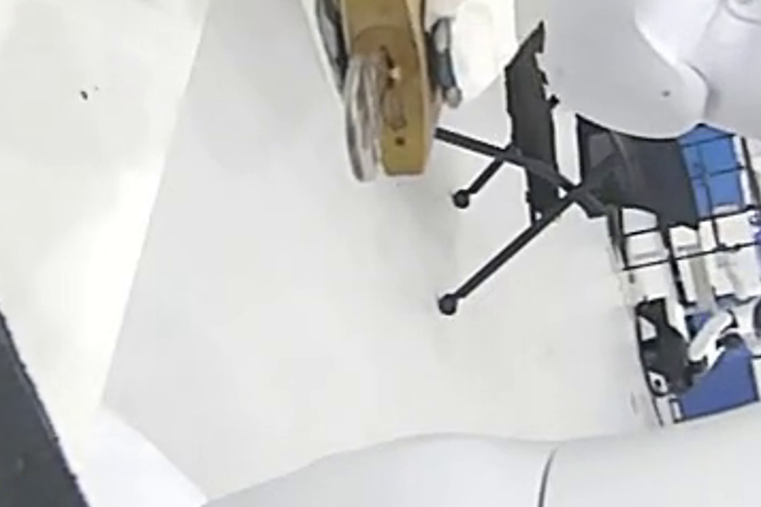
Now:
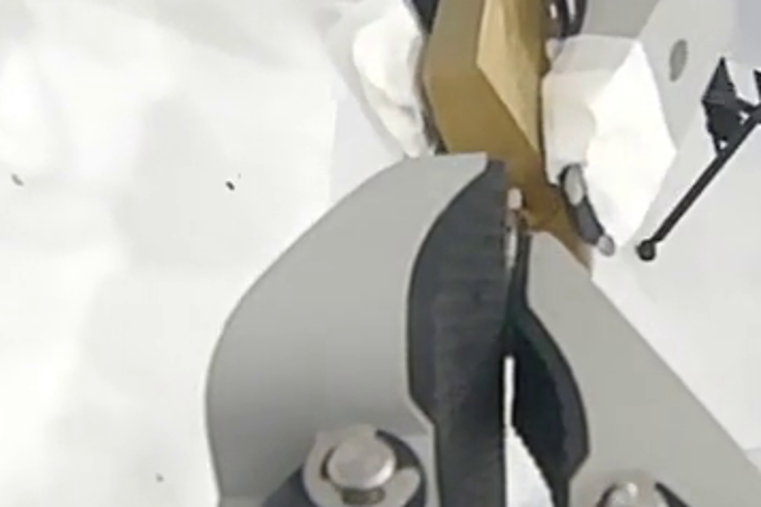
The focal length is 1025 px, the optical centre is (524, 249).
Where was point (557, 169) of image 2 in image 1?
[431, 21]
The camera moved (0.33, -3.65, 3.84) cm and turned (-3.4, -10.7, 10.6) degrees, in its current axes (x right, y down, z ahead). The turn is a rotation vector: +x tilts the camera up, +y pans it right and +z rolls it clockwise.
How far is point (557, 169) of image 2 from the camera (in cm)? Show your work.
Same point in image 1: (431, 21)
Lens distortion: small
With the camera's turn undone = (431, 21) rotated by (3.4, 10.7, -10.6) degrees = (575, -39)
Parallax in y = -39 - 169 = -208 px
Pixels from centre = -39 - 249 = -288 px
Depth = (focal length * move down - pixels from centre * move ahead) / parallax = (1025 * (-3.65) - (-288) * 3.84) / (-208) = (-3741.25 - (-1105.92)) / (-208) = -2635.33 / (-208) = 12.7 cm
